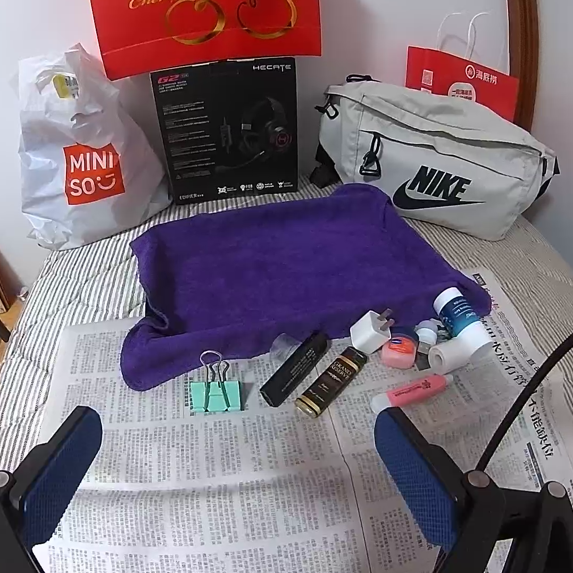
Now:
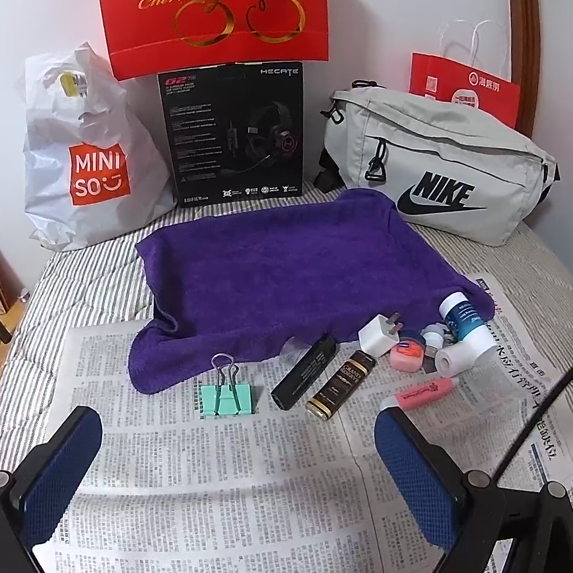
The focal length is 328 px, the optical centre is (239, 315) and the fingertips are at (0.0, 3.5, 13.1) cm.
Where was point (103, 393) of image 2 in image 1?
[96, 390]
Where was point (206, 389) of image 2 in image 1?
[196, 386]
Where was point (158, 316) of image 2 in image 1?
[149, 314]
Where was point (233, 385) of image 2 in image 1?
[223, 382]
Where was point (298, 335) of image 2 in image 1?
[289, 332]
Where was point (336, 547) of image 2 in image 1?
[323, 546]
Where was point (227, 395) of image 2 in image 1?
[216, 391]
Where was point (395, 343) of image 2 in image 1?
[387, 340]
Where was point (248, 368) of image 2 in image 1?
[238, 365]
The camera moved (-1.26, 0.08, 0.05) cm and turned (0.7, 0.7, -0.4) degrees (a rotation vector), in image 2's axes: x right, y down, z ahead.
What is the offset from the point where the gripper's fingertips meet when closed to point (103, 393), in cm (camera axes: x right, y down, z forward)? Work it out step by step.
Match in image 1: (96, 390)
Lens distortion: too large to triangulate
Estimated depth ≈ 28.8 cm
Right of the camera ≈ -13.0 cm
Down from the camera ≈ 7.5 cm
From the fingertips = (right, down, depth) - fingertips = (-13.0, 7.5, 28.8) - (0.0, 3.5, 13.1) = (-13.0, 4.0, 15.7) cm
Is that point where the fingertips would close? no
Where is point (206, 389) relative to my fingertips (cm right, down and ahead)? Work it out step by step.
Match in image 1: (196, 386)
Lens distortion: small
With the camera's turn undone = (196, 386) rotated by (-0.7, -0.7, 0.4) degrees = (191, 390)
Parallax in x = 191 - 206 = -15 px
Pixels from centre = 191 - 239 = -48 px
Depth = (focal length × move right - pixels from centre × move ahead) / parallax = (328 × (-1.26) - (-48) × 0.05) / (-15) = (-413.28 - (-2.4)) / (-15) = -410.88 / (-15) = 27.4 cm
Right of the camera = (x - centre x) × depth / focal length = (206 - 239) × 27.4 / 328 = -2.8 cm
Down from the camera = (y - centre y) × depth / focal length = (389 - 315) × 27.4 / 328 = 6.2 cm
From the fingertips = (right, down, depth) - fingertips = (-2.8, 6.2, 27.4) - (0.0, 3.5, 13.1) = (-2.8, 2.7, 14.3) cm
Is that point where the fingertips would close? no
